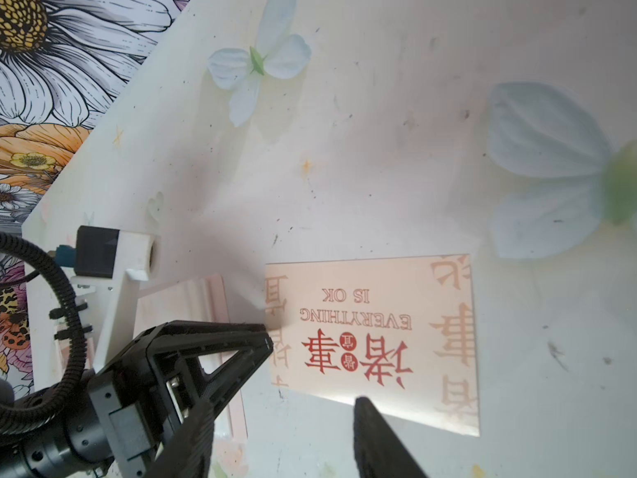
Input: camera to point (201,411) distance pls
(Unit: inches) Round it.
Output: It's about 3in away.
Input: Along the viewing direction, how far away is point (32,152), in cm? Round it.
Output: Point (32,152) sits about 41cm away.
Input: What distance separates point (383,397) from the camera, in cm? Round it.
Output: 19cm.
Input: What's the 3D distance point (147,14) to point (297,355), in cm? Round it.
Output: roughly 37cm
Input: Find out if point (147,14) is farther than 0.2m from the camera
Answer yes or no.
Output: yes
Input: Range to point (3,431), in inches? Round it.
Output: 5in, roughly.
